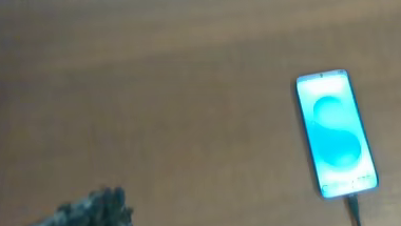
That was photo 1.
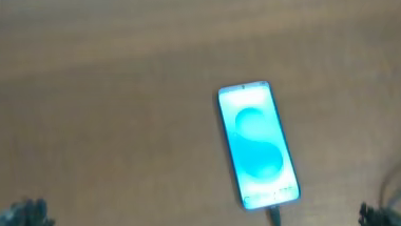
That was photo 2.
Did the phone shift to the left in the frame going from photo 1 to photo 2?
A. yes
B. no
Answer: A
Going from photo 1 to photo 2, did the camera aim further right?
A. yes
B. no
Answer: A
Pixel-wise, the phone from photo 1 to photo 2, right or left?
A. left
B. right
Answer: A
